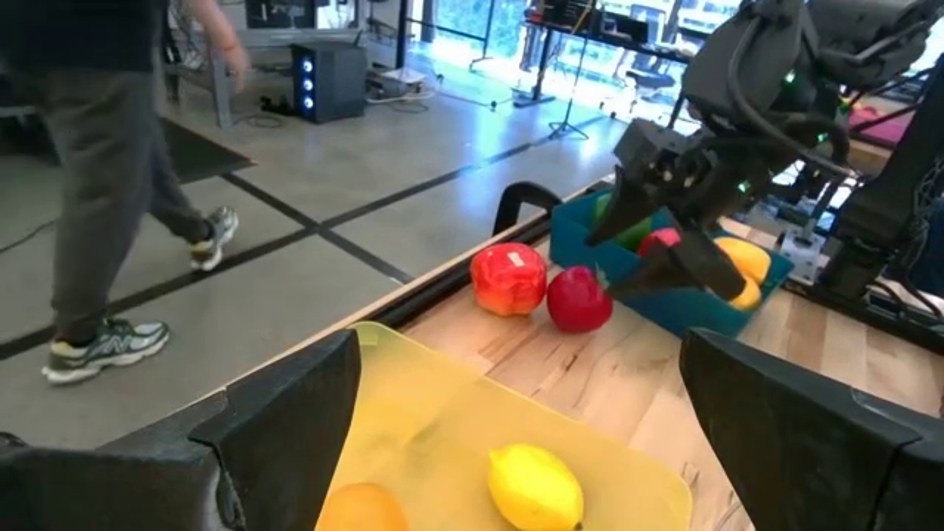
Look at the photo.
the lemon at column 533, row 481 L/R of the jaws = right
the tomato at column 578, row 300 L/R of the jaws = right
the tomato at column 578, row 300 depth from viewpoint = 45.8 cm
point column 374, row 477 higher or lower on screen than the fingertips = lower
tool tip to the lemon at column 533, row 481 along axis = 13.9 cm
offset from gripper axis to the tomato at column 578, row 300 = right: 8.6 cm, down: 12.8 cm
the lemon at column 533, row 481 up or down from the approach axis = down
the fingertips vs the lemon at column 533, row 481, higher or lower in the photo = higher
